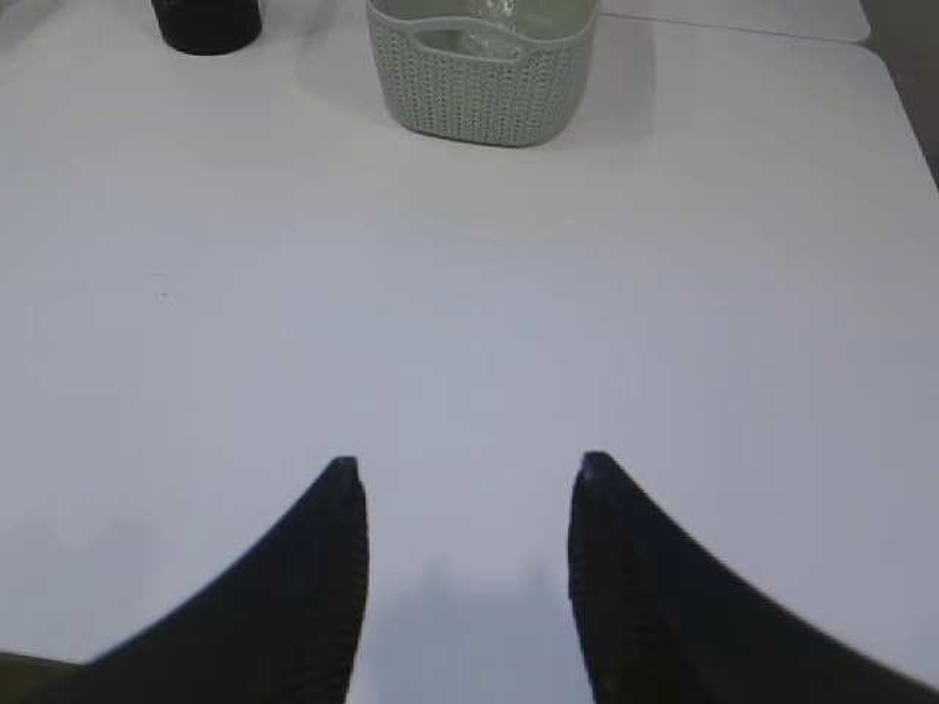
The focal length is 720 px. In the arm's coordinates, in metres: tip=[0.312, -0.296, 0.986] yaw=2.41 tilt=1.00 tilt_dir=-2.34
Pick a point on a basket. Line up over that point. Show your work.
Basket: pixel (461, 74)
Spot straight below the gripper: (420, 667)
Error right in the image: about 0.017 m
Error up in the image: about 0.345 m
Image right, in the arm's axes = (cos(yaw), sin(yaw)) = (cos(2.41), sin(2.41)) = (-0.744, 0.668)
Image up, in the arm's axes = (-sin(yaw), cos(yaw)) = (-0.668, -0.744)
Move = error right * image right + error up * image up = 0.017 * (-0.744, 0.668) + 0.345 * (-0.668, -0.744) = (-0.243, -0.245) m
New position = tip + move = (0.312, -0.296) + (-0.243, -0.245) = (0.069, -0.541) m
Distance to move = sqrt((-0.243)^2 + (-0.245)^2) = 0.345 m
Lined up to begin with (within 0.02 m)? 0.345 >= 0.02, so no
